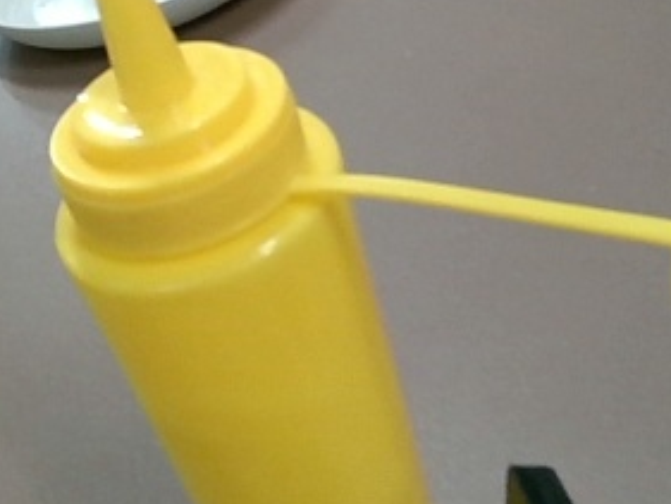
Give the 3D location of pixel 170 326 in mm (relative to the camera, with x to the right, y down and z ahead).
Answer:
(-24, 10, 135)

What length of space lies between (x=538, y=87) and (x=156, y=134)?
0.897ft

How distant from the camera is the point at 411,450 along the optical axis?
0.622 ft

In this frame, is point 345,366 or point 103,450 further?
point 103,450

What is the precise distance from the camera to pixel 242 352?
14.0 centimetres

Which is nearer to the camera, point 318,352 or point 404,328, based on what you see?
point 318,352

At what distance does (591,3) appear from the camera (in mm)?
408

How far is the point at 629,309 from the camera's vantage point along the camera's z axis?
0.927 ft

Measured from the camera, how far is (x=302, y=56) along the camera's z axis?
42.6 centimetres

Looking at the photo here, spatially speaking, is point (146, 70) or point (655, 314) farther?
point (655, 314)

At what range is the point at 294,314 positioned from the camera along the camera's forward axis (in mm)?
140

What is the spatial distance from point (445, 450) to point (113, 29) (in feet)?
0.56

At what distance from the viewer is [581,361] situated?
0.27 m

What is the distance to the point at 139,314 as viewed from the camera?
0.14 metres

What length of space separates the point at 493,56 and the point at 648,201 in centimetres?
11.2

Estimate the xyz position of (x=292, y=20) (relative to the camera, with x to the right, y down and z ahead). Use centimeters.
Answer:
(-2.2, -11.6, 45.3)
